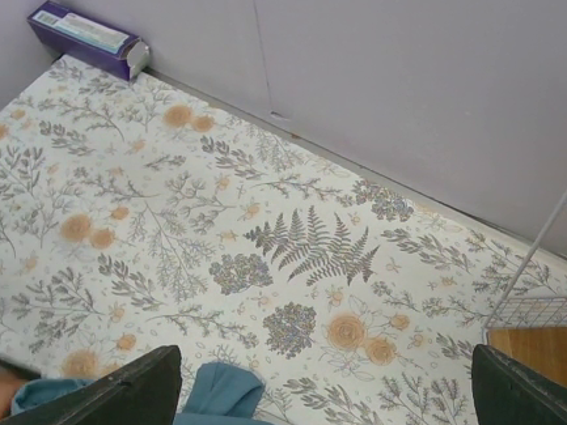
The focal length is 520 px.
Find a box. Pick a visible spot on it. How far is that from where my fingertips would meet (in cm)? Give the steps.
Where the fingertips would meet: at (324, 357), depth ≈ 14.9 cm
Box: at (106, 46), depth ≈ 66.6 cm
Forward = object depth − fingertip depth = 66.6 − 14.9 = 51.7 cm
Right of the fingertips ≈ -28.9 cm
Down from the fingertips ≈ -33.9 cm
Straight-line distance = √(forward² + right² + down²) = √(51.7² + (-28.9)² + (-33.9)²) = 68.2 cm
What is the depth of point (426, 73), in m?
0.482
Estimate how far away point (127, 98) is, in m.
0.713
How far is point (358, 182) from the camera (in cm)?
62.0
